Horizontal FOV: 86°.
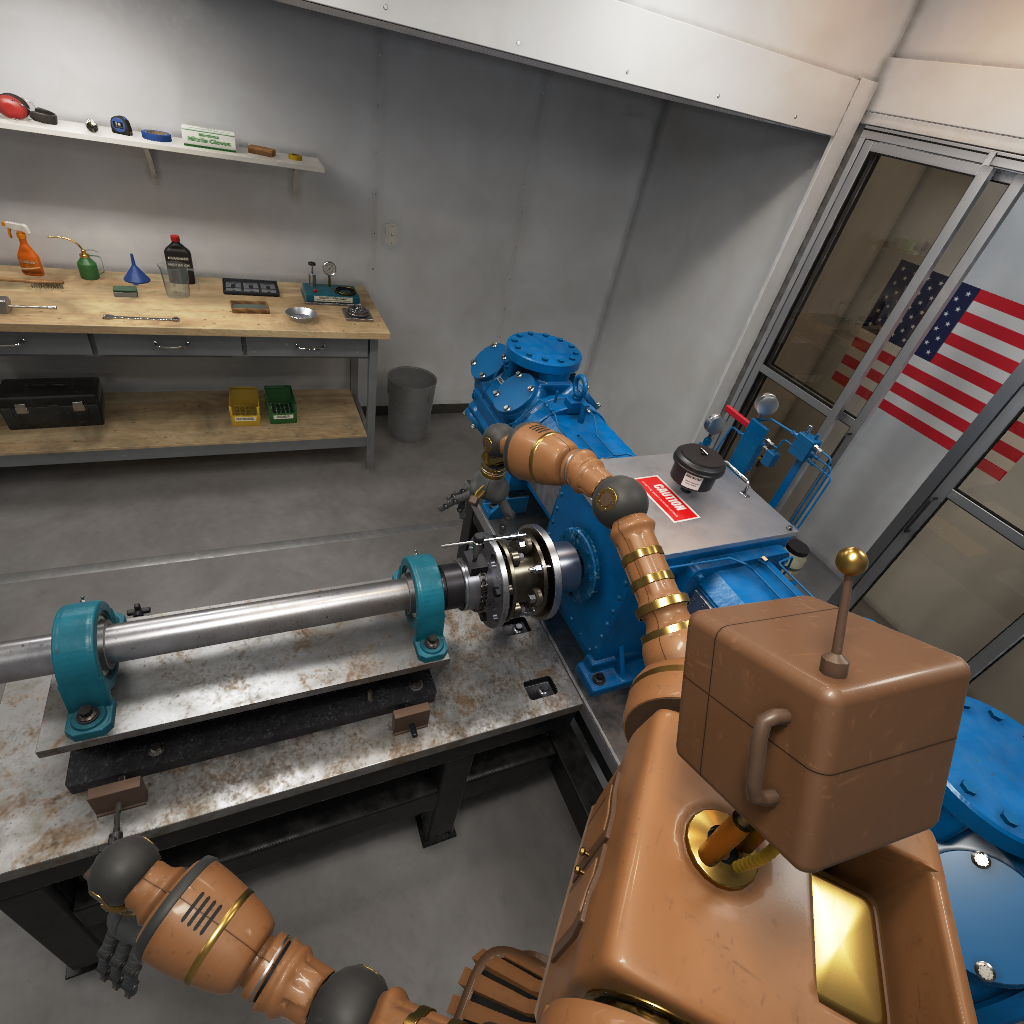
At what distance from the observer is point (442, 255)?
339.1cm

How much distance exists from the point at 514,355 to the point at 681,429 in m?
1.784

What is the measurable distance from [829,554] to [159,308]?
3.992 metres

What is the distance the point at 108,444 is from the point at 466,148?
246.7 centimetres

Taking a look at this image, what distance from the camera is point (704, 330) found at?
10.634 feet

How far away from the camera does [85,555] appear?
2515 millimetres

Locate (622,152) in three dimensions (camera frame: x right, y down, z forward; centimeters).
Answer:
(68.5, -222.8, 340.9)

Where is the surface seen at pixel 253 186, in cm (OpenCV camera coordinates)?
(-132.1, -166.3, 281.1)

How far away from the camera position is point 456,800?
1.719 m

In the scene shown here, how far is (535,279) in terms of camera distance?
372.7 cm

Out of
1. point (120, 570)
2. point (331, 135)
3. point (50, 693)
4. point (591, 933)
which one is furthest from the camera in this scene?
point (331, 135)

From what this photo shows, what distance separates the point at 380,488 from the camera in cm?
329.2

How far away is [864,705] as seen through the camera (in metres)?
0.384

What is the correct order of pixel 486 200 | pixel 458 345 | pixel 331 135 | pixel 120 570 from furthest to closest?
pixel 458 345
pixel 486 200
pixel 331 135
pixel 120 570

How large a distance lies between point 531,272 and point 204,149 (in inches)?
76.22

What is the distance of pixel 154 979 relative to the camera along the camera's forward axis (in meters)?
1.488

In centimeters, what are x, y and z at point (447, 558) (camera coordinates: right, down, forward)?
(-34.5, 24.9, 294.2)

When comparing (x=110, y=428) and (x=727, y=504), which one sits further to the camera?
(x=110, y=428)

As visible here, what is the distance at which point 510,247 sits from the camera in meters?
3.521

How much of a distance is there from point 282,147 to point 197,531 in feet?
6.462

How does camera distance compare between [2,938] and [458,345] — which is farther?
[458,345]

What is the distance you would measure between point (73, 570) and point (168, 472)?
0.778 m

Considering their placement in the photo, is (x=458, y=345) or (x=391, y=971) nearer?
(x=391, y=971)
